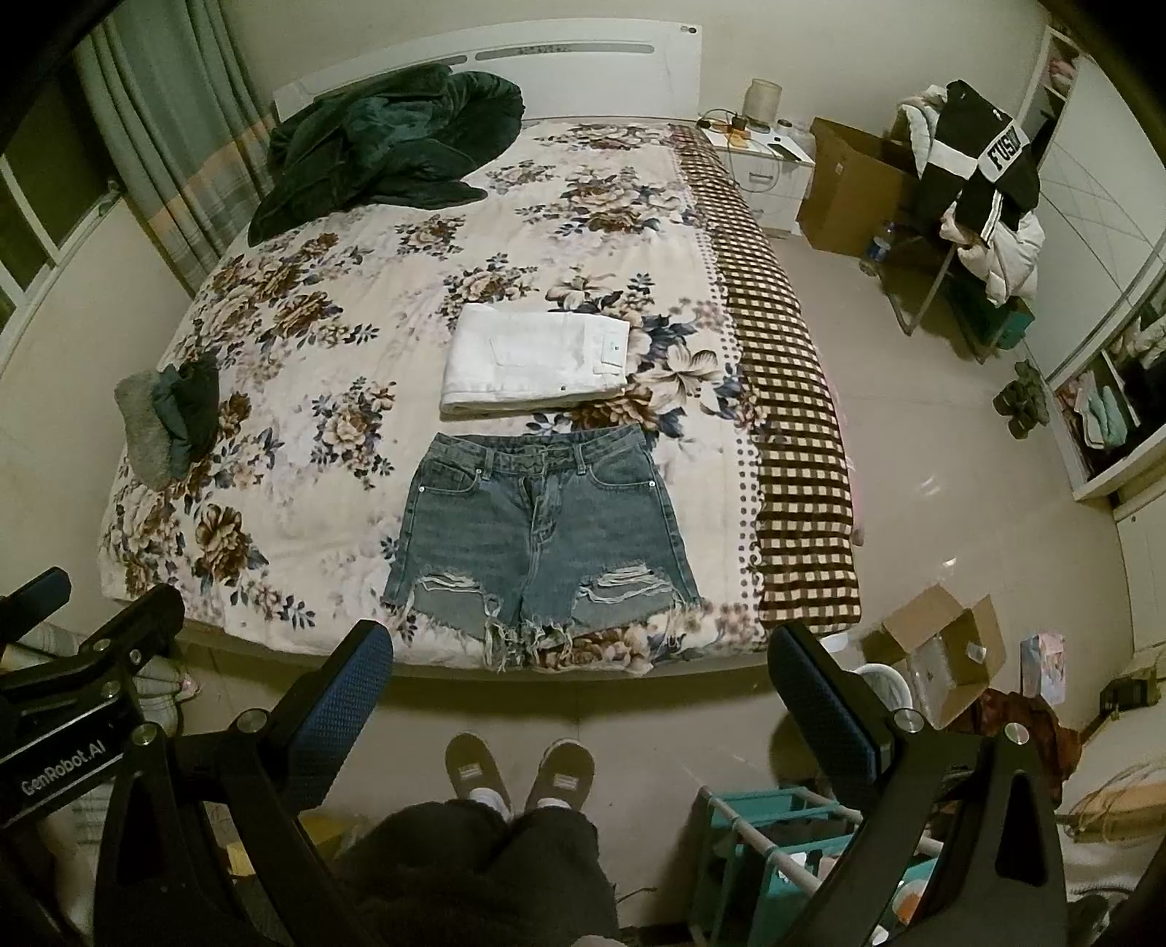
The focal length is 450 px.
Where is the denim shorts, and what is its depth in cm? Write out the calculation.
Location: (532, 540)
Opposite edges: (390, 575), (666, 492)
Size in the image = sqrt((666 - 390)^2 + (575 - 492)^2) = 288 px
Real size: about 57.8 cm
Distance = focal length * real size / size in the image = 450 * 57.8 / 288 = 90.3 cm
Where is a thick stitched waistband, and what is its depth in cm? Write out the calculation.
Location: (528, 455)
Opposite edges: (428, 456), (645, 447)
Size in the image = sqrt((645 - 428)^2 + (456 - 447)^2) = 217 px
Real size: about 44.7 cm
Distance = focal length * real size / size in the image = 450 * 44.7 / 217 = 92.7 cm
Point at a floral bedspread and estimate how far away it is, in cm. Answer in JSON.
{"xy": [326, 327], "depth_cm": 108.5}
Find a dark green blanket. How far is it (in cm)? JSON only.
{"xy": [398, 139], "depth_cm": 121.1}
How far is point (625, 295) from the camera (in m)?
1.072
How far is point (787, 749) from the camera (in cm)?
115.1
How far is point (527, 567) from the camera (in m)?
0.828
